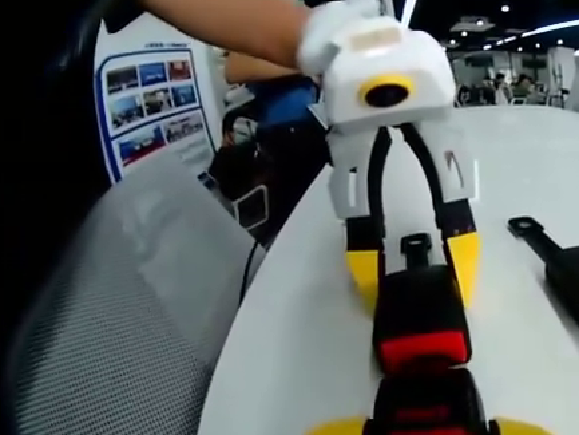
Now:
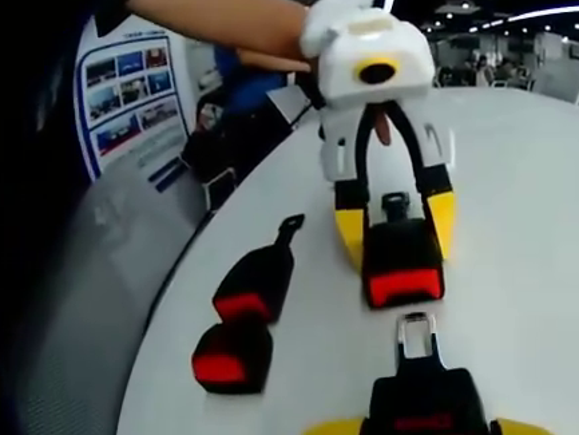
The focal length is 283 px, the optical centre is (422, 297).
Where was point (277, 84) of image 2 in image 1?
[313, 99]
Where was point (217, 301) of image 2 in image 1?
[388, 347]
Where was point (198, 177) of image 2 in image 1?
[226, 194]
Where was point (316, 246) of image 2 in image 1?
hidden
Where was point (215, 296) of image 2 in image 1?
[383, 339]
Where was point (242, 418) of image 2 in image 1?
out of view
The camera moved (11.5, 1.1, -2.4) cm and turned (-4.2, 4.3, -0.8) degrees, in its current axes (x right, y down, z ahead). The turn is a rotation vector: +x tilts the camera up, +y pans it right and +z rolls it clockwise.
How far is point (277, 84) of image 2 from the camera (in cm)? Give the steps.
In image 1: (313, 99)
Lens distortion: too large to triangulate
Depth: about 80.3 cm
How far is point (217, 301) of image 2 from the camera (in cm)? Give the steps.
In image 1: (388, 347)
Lens distortion: too large to triangulate
Depth: about 15.9 cm
